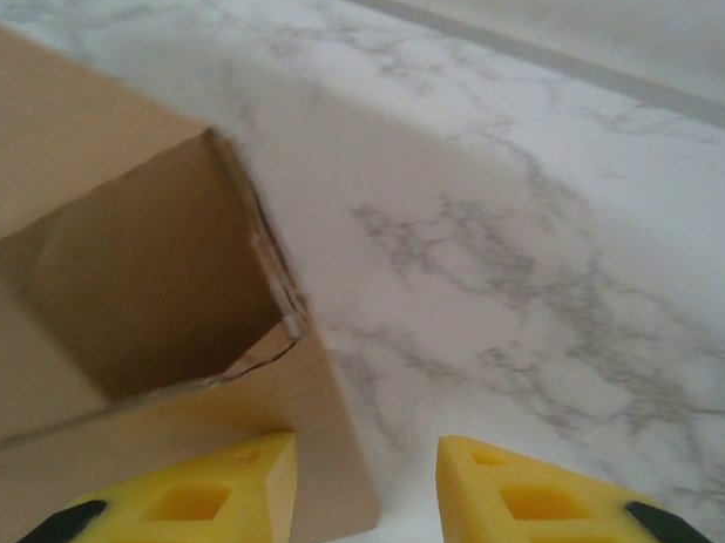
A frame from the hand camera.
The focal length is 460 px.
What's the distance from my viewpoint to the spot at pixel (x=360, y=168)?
30.1 centimeters
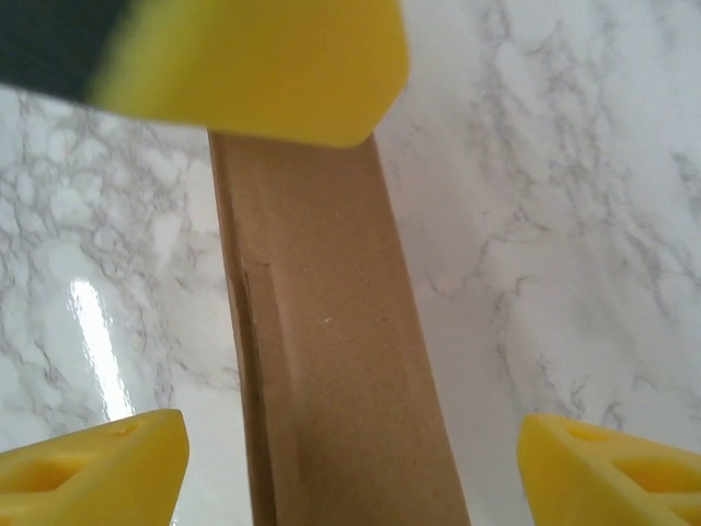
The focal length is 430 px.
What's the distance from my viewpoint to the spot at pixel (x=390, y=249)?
13.7 centimeters
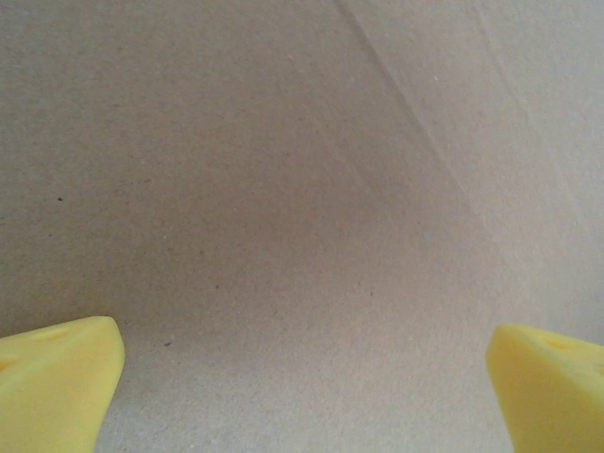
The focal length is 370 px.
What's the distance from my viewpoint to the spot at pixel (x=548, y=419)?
7.3 centimeters
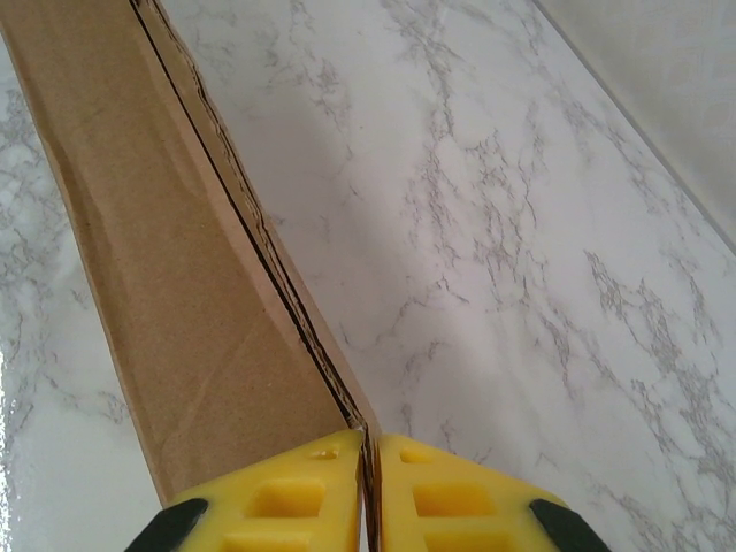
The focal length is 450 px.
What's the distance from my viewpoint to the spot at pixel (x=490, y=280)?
36.2 centimeters
